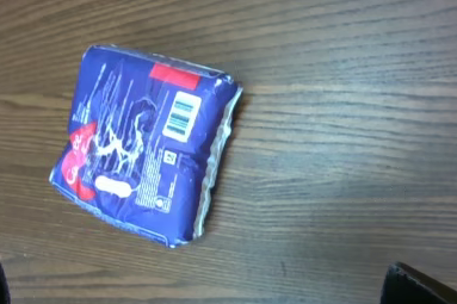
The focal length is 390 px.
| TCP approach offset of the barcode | 7.4 inches |
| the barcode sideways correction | 0.2 inches left |
